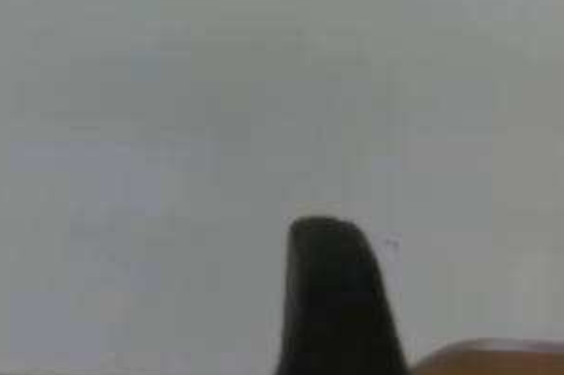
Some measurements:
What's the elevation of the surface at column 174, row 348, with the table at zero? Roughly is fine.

It's 0 centimeters up.

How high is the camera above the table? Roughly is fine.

It's 47 centimeters up.

